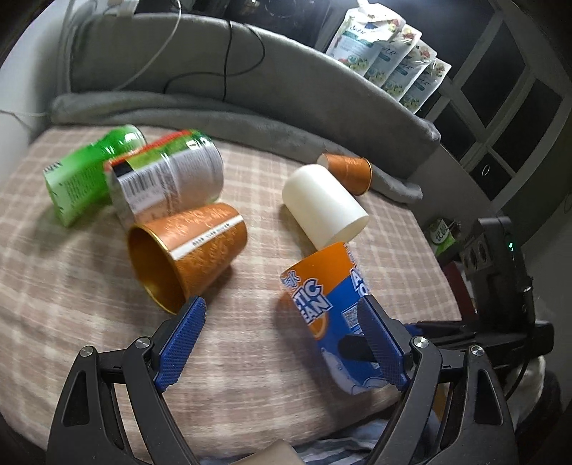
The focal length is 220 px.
Q1. Order the spot at pixel (428, 196) and the spot at pixel (324, 284) by distance to the camera: which is closest?
A) the spot at pixel (324, 284)
B) the spot at pixel (428, 196)
A1. A

Q2. depth from camera for the spot at pixel (400, 268)
A) 322 mm
B) 681 mm
A2. A

Q3. is the spot at pixel (267, 401) nearer to camera compared to the spot at pixel (335, 205)
A) No
B) Yes
A3. B

Q4. Looking at this photo, what's the depth of the spot at pixel (274, 181)?
A) 754 mm
B) 490 mm
C) 319 mm
A4. C

Q5. Estimate the camera's range to the spot at pixel (123, 316).
A) 80 mm
B) 214 mm
C) 131 mm
A5. C

Q6. how far between the spot at pixel (428, 196) and the spot at pixel (123, 316)
A) 345 mm
B) 1612 mm
C) 746 mm
A6. C

